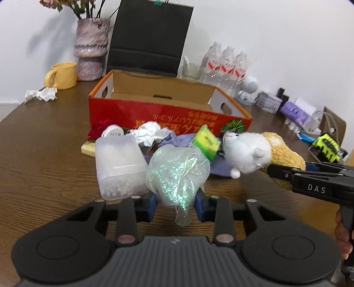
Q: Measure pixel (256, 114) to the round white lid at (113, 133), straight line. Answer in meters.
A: 0.560
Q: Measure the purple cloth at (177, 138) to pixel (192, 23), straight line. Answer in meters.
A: 0.556
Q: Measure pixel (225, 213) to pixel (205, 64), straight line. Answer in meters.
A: 0.644
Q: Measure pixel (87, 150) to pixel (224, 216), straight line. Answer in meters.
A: 0.227
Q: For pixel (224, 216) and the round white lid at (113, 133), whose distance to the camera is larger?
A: round white lid at (113, 133)
